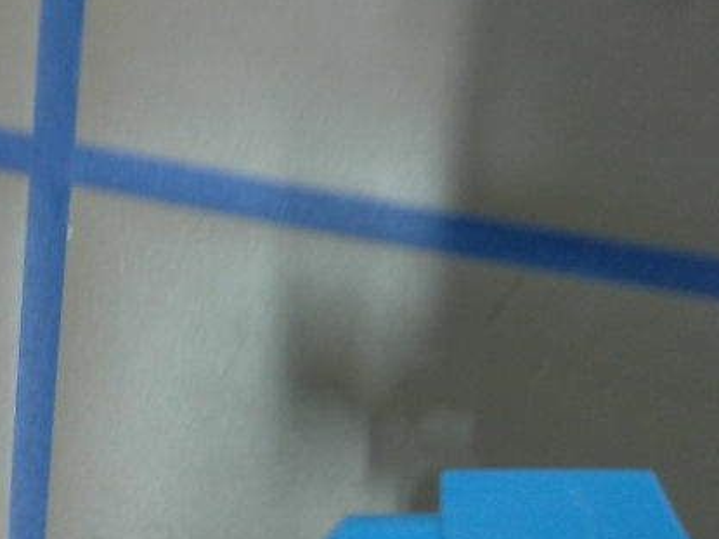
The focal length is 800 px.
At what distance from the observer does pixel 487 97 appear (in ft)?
0.612

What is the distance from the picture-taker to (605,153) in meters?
0.186

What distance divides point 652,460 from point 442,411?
0.182 feet

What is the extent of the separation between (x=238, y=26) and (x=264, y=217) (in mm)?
43

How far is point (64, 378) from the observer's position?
20.9 cm

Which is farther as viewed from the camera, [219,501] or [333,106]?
[219,501]

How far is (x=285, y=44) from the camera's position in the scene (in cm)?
18.9

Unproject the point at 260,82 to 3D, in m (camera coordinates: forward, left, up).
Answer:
(0.191, 0.022, 0.043)

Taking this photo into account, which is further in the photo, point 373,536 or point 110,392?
point 110,392

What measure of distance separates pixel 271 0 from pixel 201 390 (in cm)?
9.5

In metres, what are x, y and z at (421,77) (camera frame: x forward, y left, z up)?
(0.187, -0.014, 0.044)

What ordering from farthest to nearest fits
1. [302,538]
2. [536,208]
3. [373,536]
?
[302,538] > [536,208] > [373,536]

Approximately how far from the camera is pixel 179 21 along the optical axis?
191 millimetres

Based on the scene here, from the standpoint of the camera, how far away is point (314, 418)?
0.671ft

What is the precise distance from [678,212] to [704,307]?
0.025m

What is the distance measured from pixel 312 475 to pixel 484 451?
0.147ft

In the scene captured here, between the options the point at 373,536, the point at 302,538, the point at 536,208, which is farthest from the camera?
the point at 302,538

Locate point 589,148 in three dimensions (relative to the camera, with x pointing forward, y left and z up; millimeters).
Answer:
(186, -54, 28)

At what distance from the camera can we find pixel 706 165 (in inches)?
7.24

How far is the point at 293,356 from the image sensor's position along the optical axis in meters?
0.202

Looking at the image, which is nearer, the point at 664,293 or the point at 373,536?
the point at 373,536

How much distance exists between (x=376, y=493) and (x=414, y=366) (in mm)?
36

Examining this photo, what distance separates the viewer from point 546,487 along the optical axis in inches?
4.80
